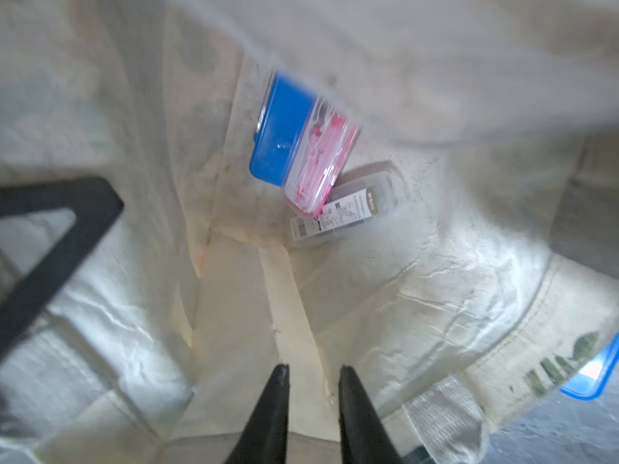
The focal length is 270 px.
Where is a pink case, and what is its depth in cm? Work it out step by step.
Position in the image: (327, 162)
Endpoints: (296, 149), (340, 170)
Apparent size = sqrt((340 - 296)^2 + (170 - 149)^2) = 49 px
Real size: about 4.7 cm
Depth = focal length * real size / apparent size = 270 * 4.7 / 49 = 25.9 cm
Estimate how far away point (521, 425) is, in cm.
21.7
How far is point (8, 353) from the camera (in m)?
0.088
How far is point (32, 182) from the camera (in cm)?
8.4
